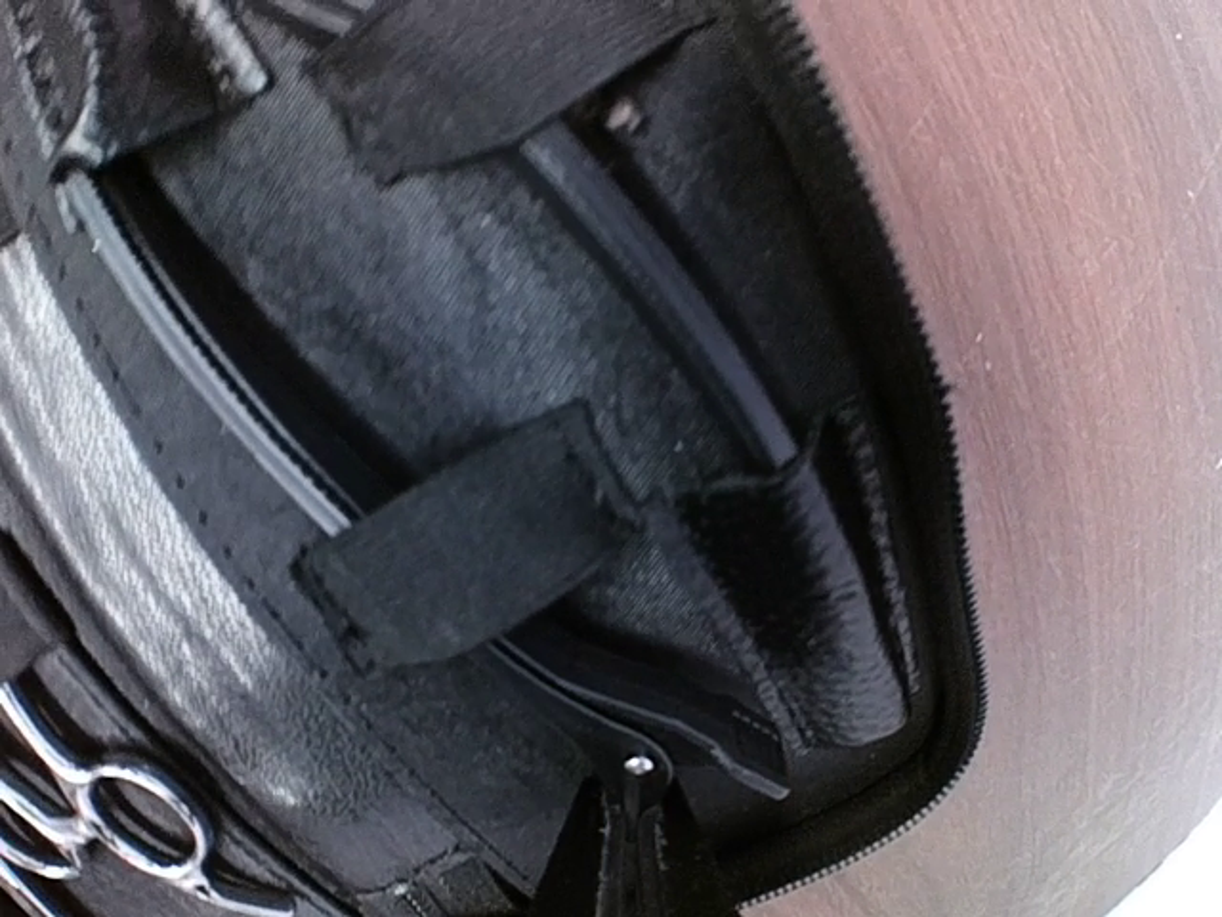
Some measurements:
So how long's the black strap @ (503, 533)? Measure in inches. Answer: 1.4 in
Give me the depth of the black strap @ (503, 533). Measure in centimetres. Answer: 6.9 cm
